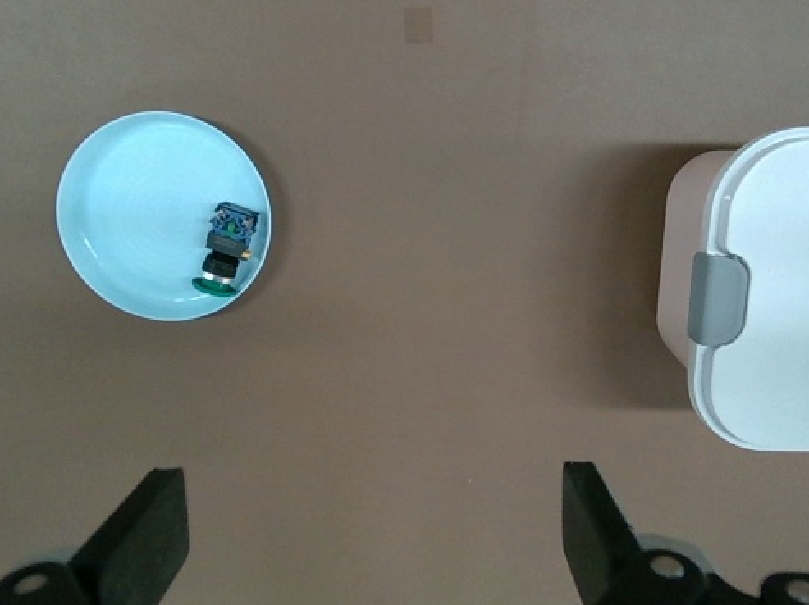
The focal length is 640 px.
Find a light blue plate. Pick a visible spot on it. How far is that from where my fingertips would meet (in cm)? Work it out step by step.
Where the fingertips would meet: pixel (378, 475), depth ≈ 16.4 cm
Light blue plate: pixel (145, 182), depth ≈ 56.3 cm
Ahead = object depth - fingertip depth = 56.3 - 16.4 = 39.9 cm
Right of the fingertips ≈ -23.2 cm
Down from the fingertips ≈ -10.9 cm
Total distance = sqrt(ahead^2 + right^2 + down^2) = sqrt(39.9^2 + (-23.2)^2 + (-10.9)^2) = 47.4 cm
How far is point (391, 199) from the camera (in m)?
0.574
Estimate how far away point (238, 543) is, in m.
0.633
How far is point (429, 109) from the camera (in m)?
0.560
